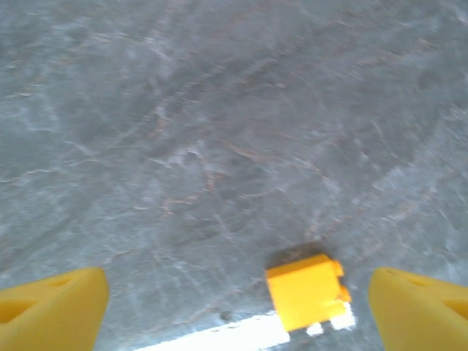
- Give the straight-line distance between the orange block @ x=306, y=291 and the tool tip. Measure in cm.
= 8.2
